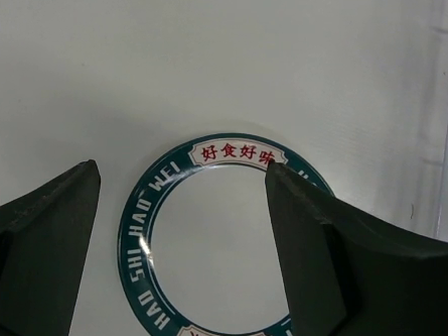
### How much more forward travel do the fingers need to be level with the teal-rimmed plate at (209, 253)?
1.6 in.

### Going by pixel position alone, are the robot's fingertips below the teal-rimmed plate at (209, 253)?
No.

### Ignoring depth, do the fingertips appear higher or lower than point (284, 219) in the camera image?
Higher.

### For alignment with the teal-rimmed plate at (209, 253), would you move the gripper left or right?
Right.

